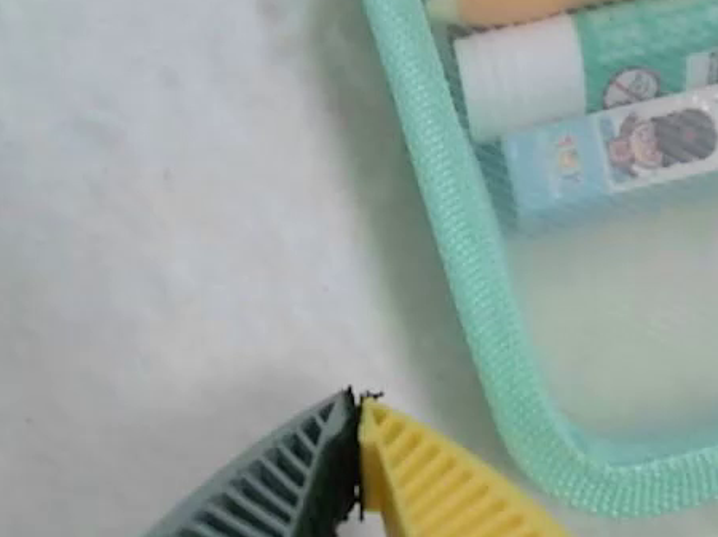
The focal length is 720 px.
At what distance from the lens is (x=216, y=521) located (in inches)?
3.78

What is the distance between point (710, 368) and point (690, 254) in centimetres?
2.3

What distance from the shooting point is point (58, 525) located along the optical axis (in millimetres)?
160

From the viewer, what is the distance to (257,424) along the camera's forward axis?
0.503ft

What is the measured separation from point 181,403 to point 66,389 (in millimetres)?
27

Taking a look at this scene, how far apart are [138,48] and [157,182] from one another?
0.033 m

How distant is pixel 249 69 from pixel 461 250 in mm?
67

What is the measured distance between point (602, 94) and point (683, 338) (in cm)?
5.0

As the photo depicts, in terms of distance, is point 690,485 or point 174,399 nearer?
point 690,485

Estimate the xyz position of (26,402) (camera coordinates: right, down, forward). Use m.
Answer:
(-0.074, 0.030, 0.166)

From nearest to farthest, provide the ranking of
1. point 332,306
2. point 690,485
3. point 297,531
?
point 297,531 < point 690,485 < point 332,306

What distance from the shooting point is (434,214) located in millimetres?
143

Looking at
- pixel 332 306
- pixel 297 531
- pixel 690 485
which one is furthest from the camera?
pixel 332 306

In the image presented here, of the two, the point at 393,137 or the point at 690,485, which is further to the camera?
the point at 393,137

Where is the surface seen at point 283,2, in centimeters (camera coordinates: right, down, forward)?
(-1.7, -6.1, 16.9)

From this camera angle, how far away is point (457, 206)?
0.464ft

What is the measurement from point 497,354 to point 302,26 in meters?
0.087

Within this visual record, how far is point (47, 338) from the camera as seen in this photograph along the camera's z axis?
168 mm

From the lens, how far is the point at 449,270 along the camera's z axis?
141 millimetres

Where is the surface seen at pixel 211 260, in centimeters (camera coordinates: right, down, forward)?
(-3.3, -0.2, 16.2)

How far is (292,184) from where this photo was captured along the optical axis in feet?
0.528

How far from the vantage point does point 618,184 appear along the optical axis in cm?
13.3

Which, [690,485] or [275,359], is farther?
[275,359]
